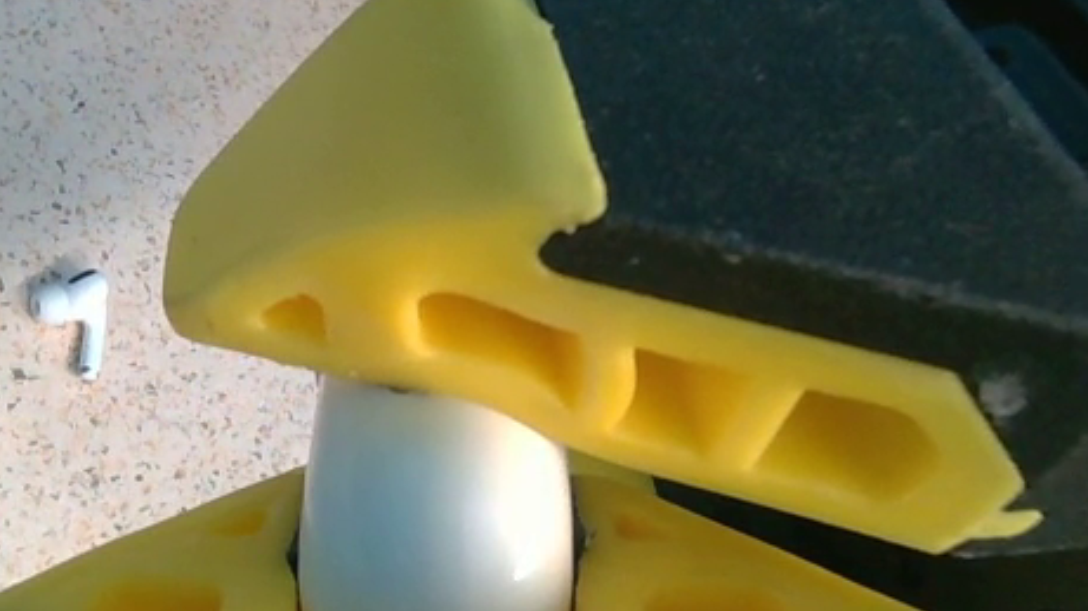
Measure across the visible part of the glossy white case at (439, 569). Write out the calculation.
Actual span ~ 2.0 cm
Endpoints: (296, 569), (574, 569)
Span in the image = 574 - 296 = 278 px
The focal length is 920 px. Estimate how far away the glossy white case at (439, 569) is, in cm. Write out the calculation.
Distance = focal length * actual span / span in the image = 920 * 2.0 / 278 = 6.6 cm
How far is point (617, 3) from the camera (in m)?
0.063
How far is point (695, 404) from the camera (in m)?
0.061
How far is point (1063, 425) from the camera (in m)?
0.049
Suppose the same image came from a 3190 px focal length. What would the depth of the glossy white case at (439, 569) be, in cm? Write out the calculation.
Distance = focal length * actual span / span in the image = 3190 * 2.0 / 278 = 22.9 cm
